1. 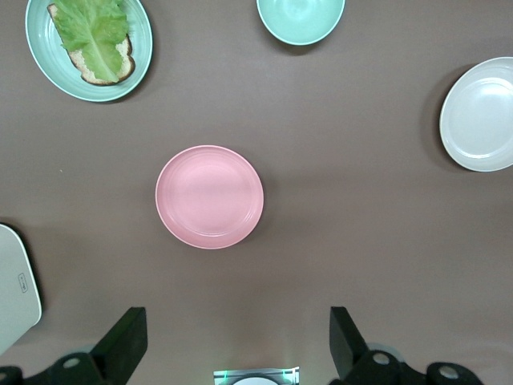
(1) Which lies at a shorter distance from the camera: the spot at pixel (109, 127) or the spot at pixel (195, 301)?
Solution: The spot at pixel (109, 127)
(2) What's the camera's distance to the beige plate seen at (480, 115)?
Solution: 0.554 metres
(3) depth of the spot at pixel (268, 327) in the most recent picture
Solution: 0.672 metres
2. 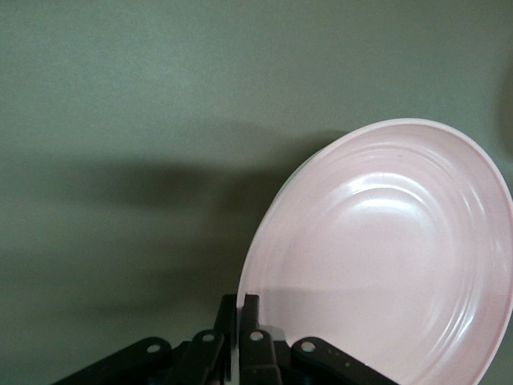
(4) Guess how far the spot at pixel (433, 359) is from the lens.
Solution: 0.209 metres
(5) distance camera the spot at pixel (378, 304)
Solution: 0.200 metres
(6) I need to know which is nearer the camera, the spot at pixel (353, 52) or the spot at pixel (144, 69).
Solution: The spot at pixel (144, 69)
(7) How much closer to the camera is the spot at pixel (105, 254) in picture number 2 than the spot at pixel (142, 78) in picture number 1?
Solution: 0.305 metres
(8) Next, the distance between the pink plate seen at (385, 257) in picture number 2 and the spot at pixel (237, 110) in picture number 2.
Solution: 0.142 metres
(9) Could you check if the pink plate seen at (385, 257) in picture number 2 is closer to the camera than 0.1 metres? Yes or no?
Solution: No
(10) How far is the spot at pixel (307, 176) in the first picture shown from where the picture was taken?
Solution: 0.589 metres
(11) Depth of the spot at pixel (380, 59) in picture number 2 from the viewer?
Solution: 0.251 metres
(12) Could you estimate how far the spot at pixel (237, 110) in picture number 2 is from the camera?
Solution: 0.227 metres
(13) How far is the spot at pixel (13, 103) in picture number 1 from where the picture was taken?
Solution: 0.545 metres
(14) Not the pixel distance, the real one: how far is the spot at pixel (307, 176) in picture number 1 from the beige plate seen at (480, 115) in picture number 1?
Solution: 0.327 metres
